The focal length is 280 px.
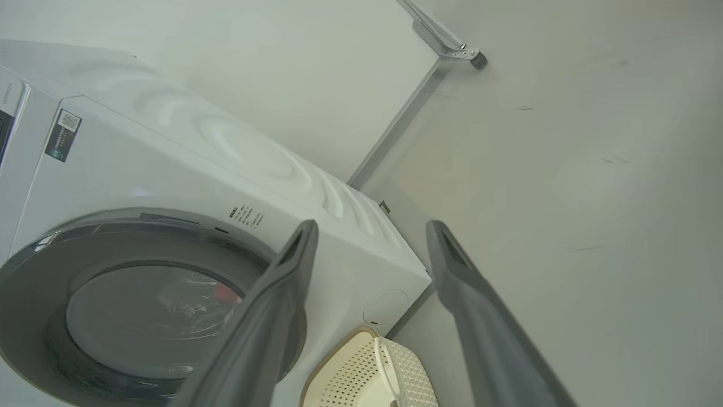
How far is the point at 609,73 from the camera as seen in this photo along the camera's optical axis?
516 mm

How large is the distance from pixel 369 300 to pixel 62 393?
528 millimetres

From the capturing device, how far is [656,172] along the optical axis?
0.385 metres

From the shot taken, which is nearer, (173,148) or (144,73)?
(173,148)

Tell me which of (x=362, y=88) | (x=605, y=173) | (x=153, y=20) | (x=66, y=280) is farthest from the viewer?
(x=362, y=88)

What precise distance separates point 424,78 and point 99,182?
94.5 cm

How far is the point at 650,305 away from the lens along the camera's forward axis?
0.325 m

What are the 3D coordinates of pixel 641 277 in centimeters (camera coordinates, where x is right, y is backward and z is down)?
(36.7, -34.4, 9.8)

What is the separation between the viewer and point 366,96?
3.109ft

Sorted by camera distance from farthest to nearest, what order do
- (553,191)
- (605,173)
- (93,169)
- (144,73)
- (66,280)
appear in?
(144,73), (553,191), (605,173), (66,280), (93,169)

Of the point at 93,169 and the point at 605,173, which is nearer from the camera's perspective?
the point at 93,169

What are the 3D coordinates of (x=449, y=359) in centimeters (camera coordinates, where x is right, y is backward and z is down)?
(16.3, -50.0, 28.5)

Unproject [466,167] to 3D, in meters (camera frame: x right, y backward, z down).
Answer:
(0.272, -0.706, -0.088)

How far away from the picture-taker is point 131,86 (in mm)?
462

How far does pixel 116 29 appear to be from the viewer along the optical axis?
0.667 metres

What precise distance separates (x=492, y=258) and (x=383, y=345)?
26.0 cm

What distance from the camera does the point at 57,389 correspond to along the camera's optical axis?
16.04 inches

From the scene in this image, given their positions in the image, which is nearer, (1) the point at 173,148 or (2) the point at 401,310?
(1) the point at 173,148

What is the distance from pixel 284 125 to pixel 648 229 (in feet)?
2.927

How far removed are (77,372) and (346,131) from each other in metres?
0.874

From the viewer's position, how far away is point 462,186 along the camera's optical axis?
687mm

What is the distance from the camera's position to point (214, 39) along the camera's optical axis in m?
0.746

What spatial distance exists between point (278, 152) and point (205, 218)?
316 mm
